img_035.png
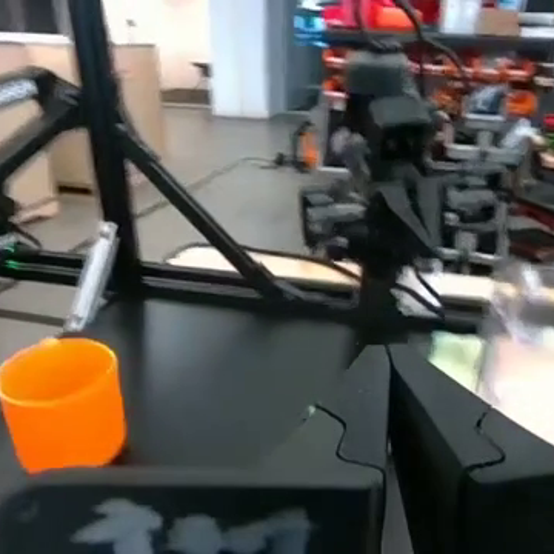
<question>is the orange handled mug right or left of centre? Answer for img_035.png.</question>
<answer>left</answer>
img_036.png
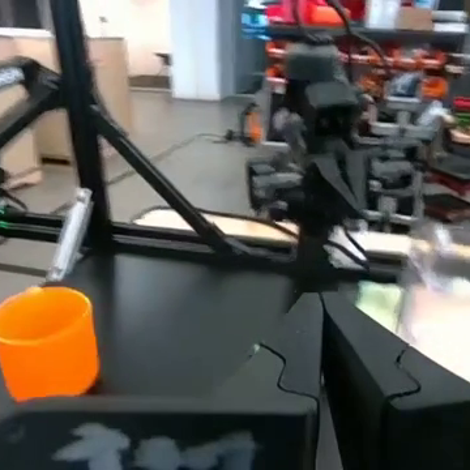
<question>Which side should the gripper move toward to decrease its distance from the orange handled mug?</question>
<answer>left</answer>
